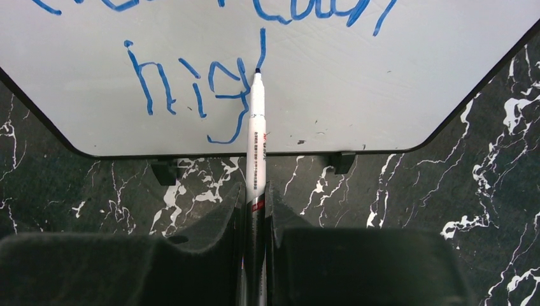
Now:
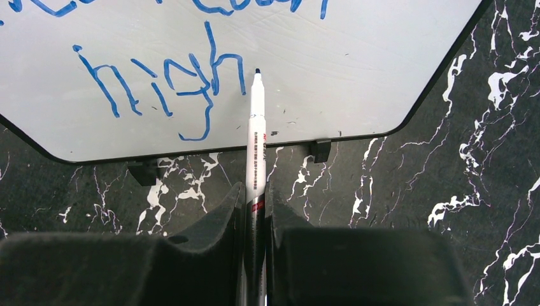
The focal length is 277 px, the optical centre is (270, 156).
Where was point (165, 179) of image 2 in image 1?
[184, 180]
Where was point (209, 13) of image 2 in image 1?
[268, 21]
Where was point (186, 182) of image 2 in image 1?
[204, 184]
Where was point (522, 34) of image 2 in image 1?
[538, 63]
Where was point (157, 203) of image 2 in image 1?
[173, 204]
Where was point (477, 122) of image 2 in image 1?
[491, 144]
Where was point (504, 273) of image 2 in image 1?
[507, 295]
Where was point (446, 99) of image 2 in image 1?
[464, 120]
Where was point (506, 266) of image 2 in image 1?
[510, 288]
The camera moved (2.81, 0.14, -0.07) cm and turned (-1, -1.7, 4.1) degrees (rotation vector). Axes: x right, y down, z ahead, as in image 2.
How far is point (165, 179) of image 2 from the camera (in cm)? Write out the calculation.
Match in image 1: (184, 180)
Lens distortion: small
Corrected for the turn = (184, 180) rotated by (1, 1.7, -4.1) degrees = (195, 181)
Shift in x = 195 - 165 = 30 px
Pixels from centre = 195 - 270 = -75 px
Depth = (focal length * move right - pixels from centre * move ahead) / shift = (277 * 2.81 - (-75) * (-0.07)) / 30 = (778.37 - 5.25) / 30 = 773.12 / 30 = 25.8 cm
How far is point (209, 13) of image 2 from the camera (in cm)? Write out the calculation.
Match in image 1: (268, 21)
Lens distortion: small
Corrected for the turn = (268, 21) rotated by (1, 1.7, -4.1) degrees = (266, 15)
Shift in x = 266 - 209 = 57 px
Pixels from centre = 266 - 270 = -4 px
Depth = (focal length * move right - pixels from centre * move ahead) / shift = (277 * 2.81 - (-4) * (-0.07)) / 57 = (778.37 - 0.28) / 57 = 778.09 / 57 = 13.7 cm
